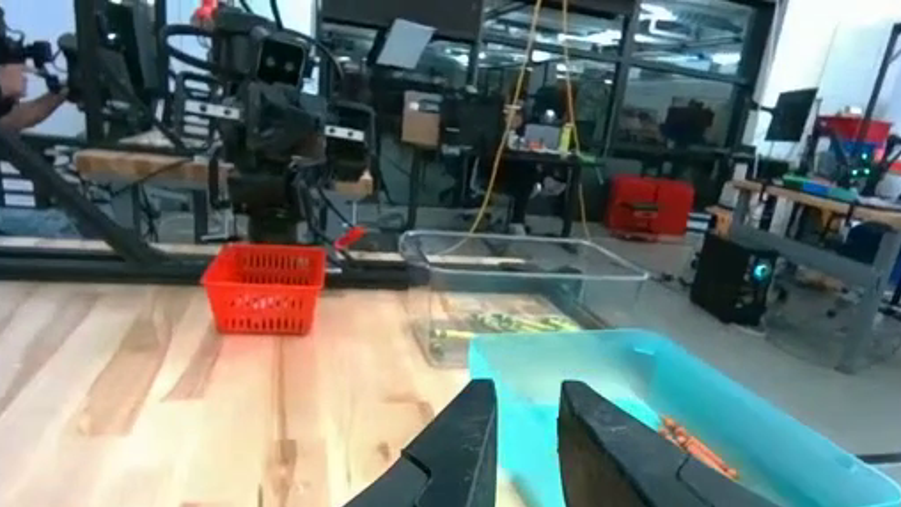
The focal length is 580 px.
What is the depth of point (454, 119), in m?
4.016
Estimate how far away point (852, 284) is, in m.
2.885
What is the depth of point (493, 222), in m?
4.797
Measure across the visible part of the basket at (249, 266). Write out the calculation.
Real size ≈ 10.4 cm
Opposite edges: (206, 287), (319, 291)
Apparent size = √((319 − 206)² + (291 − 287)²) = 113 px
